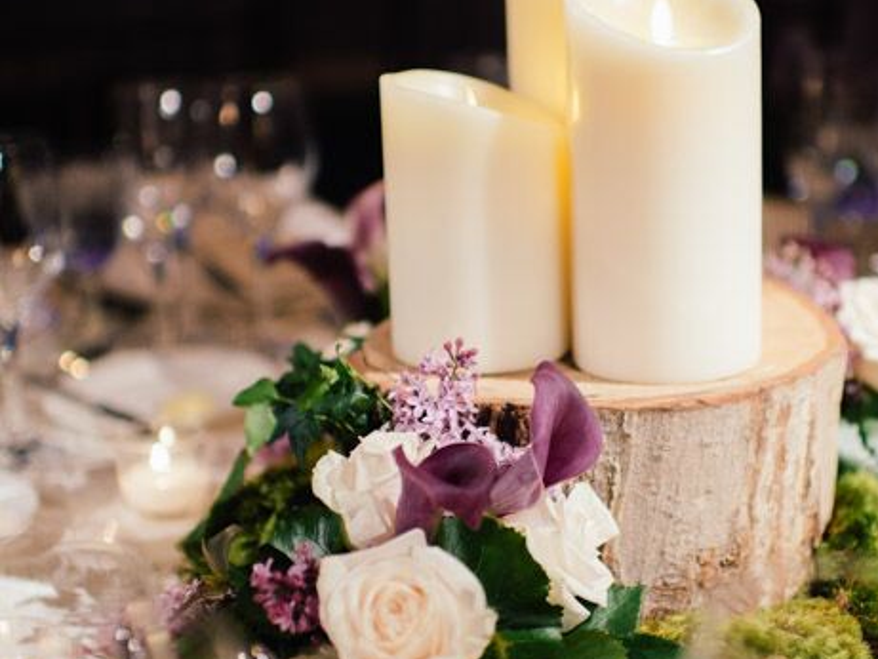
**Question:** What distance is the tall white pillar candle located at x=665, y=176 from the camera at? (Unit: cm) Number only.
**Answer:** 129

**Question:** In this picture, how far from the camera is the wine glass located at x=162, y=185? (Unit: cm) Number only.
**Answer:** 176

